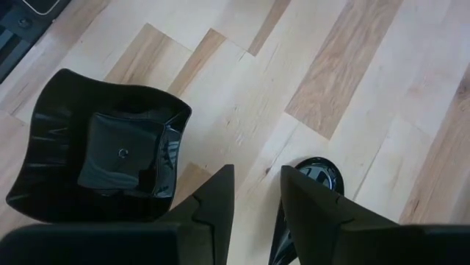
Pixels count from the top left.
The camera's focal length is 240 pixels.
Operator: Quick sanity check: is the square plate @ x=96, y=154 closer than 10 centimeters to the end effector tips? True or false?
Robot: False
